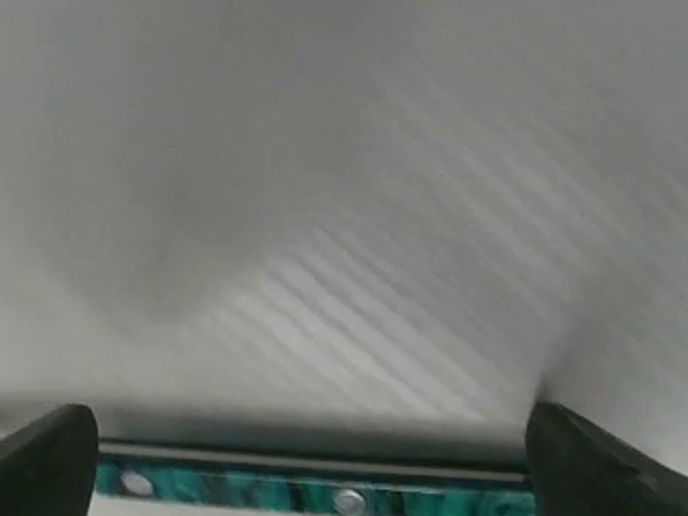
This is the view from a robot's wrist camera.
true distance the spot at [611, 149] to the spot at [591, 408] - 0.05 metres.
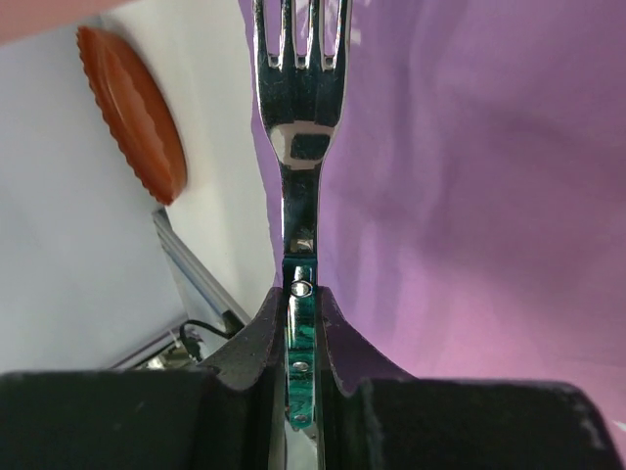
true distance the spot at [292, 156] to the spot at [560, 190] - 0.07 metres.
